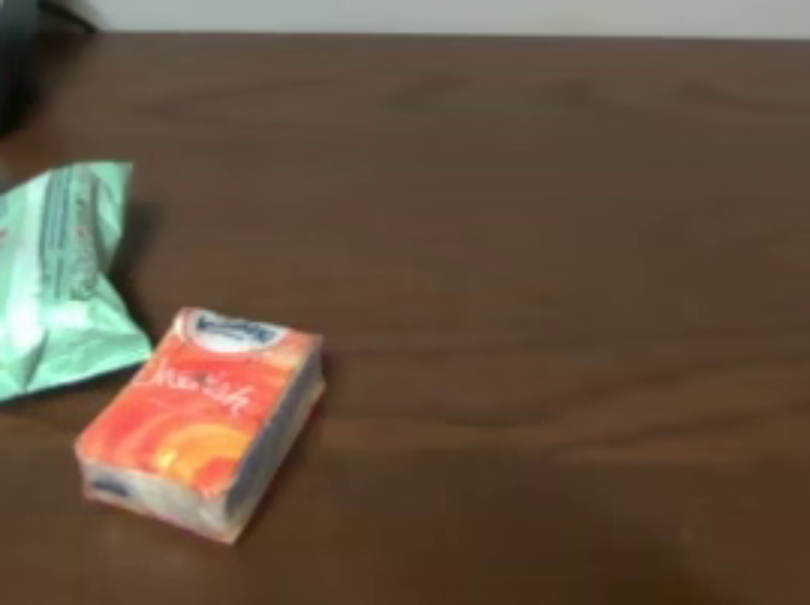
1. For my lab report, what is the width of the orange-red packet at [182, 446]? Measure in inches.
~2.1 in
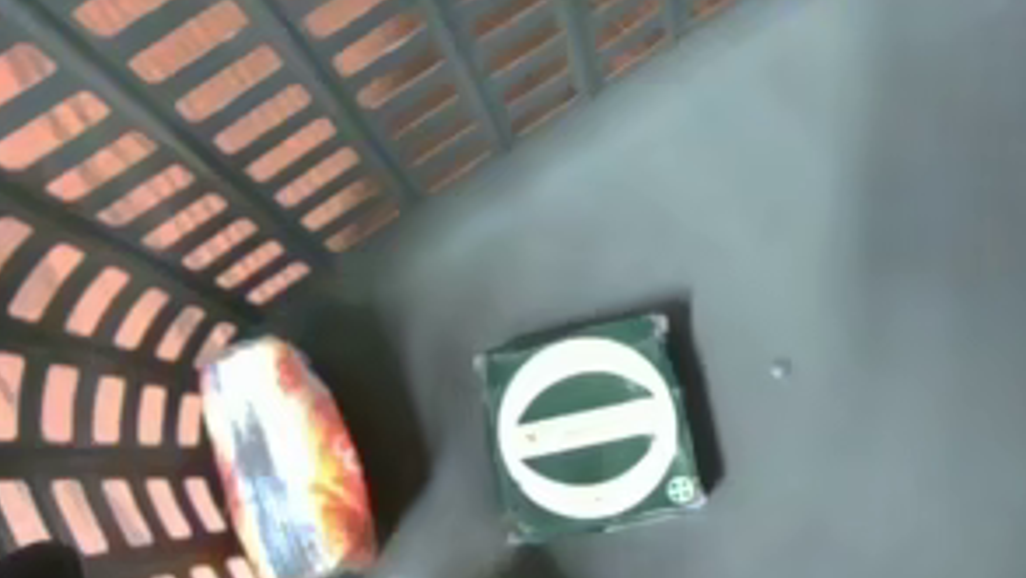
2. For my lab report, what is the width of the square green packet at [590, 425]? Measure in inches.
~2.4 in
